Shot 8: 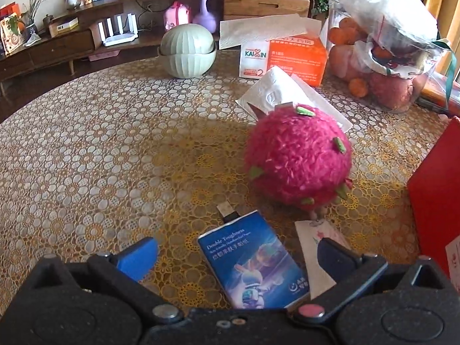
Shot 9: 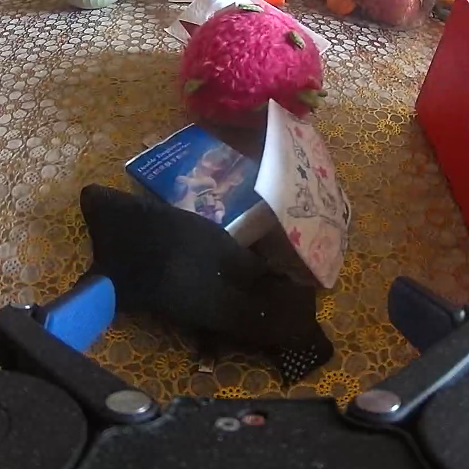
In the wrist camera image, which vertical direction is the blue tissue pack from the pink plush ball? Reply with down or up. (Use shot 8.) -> Down.
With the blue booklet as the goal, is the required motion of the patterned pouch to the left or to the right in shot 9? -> Left.
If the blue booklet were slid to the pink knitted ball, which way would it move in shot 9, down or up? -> Up.
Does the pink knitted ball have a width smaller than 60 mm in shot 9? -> No.
